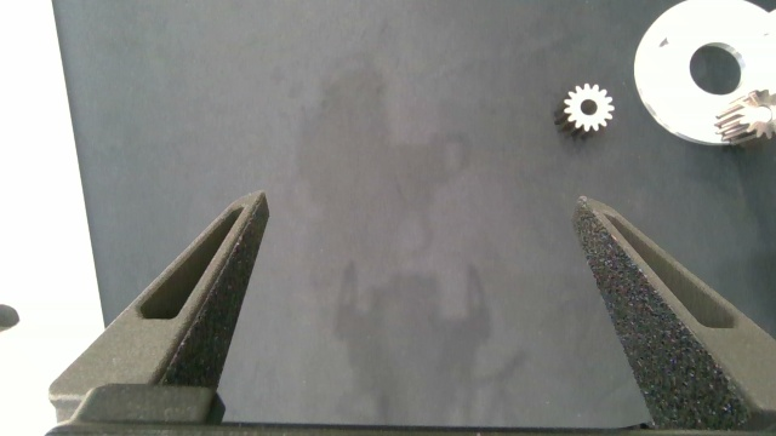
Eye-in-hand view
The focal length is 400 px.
Set the gripper width for the silver planetary gear at pixel (586, 110): how wide is it? 4.1 centimetres
